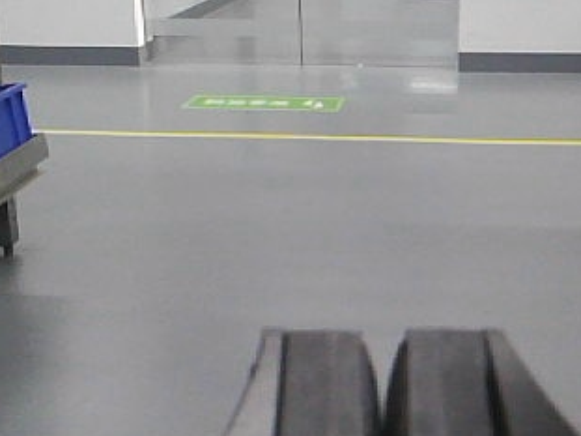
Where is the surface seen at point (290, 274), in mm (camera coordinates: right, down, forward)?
(4, 148, 2464)

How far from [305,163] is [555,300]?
4.430ft

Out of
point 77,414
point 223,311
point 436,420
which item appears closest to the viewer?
point 436,420

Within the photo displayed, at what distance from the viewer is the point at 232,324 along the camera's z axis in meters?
2.208

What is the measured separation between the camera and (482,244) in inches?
102.30

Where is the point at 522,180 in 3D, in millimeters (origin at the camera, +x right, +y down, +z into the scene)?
(801, -126, 3112)

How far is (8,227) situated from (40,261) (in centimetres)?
13.3

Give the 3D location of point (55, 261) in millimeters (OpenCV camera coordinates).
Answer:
(-634, 114, 2615)

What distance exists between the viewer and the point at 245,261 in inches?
100.67

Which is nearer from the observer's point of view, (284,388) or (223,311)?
(284,388)

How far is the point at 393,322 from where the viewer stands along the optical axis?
2.175 metres

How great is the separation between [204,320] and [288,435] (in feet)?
7.090

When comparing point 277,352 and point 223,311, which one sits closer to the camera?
point 277,352

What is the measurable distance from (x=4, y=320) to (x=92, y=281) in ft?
0.837

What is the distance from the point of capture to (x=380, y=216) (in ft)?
9.310

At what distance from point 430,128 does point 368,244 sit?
1.298 meters

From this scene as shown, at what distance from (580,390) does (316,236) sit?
102.2cm

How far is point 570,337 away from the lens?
206.7 cm

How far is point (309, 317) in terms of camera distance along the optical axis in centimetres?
221.4

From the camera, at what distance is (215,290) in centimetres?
238.7

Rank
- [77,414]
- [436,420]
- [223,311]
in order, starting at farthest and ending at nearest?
[223,311] → [77,414] → [436,420]

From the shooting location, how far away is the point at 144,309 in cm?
230.5

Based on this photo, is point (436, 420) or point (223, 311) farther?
point (223, 311)
